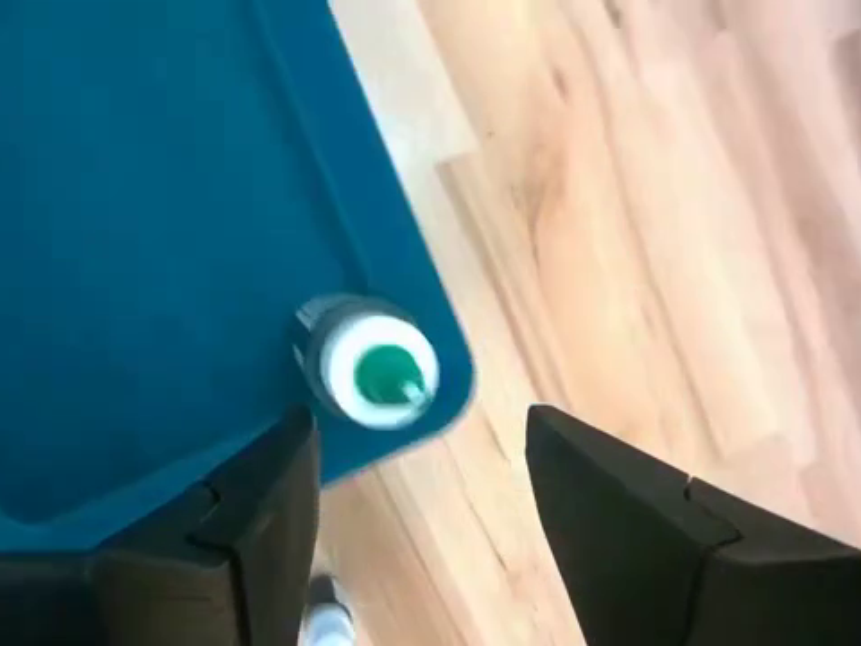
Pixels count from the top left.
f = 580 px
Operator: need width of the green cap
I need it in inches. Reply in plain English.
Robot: Best guess: 0.6 inches.
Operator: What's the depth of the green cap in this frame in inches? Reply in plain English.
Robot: Estimated at 5.6 inches.
